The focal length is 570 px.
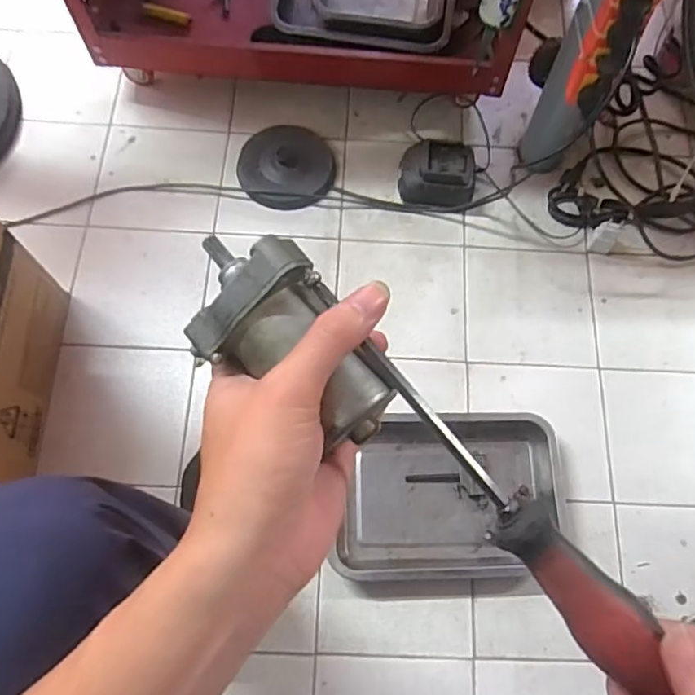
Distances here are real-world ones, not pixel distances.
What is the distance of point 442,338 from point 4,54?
33.90 inches

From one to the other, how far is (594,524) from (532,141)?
59.3cm

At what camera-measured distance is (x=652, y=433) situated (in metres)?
0.799

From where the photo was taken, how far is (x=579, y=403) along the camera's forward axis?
0.810m

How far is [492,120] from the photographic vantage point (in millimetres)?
987

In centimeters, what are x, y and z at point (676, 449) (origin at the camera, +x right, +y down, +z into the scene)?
(46.9, 14.5, 78.9)

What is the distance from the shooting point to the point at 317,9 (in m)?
0.904

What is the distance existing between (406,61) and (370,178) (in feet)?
0.614

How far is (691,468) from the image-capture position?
2.554 feet

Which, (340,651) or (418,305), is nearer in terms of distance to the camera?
(340,651)

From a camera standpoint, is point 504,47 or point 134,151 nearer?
point 504,47

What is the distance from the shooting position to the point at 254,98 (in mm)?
997

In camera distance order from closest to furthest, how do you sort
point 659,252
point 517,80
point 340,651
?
1. point 340,651
2. point 659,252
3. point 517,80

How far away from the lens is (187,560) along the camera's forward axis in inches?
8.65

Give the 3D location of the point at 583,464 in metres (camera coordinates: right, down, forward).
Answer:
(0.331, 0.164, 0.780)

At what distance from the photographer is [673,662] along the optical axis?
227mm

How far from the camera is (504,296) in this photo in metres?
0.877

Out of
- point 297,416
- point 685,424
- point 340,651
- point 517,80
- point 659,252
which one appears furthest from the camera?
point 517,80

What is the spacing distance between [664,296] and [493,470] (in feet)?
1.325

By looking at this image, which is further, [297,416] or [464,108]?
[464,108]

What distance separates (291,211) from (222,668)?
78.7 cm

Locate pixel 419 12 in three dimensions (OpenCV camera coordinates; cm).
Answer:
(11.6, -53.1, 93.8)

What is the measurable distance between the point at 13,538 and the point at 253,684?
19.48 inches
